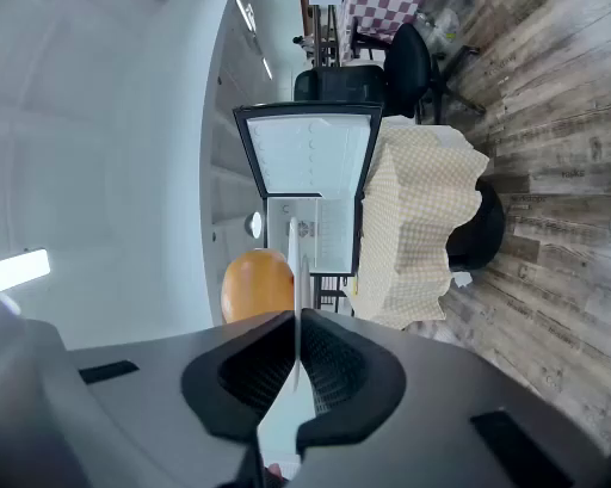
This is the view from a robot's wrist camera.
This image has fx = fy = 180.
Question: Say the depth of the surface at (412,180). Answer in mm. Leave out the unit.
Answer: 504

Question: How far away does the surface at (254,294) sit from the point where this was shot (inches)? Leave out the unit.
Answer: 5.2

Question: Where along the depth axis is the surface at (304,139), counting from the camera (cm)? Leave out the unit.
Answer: 53.2

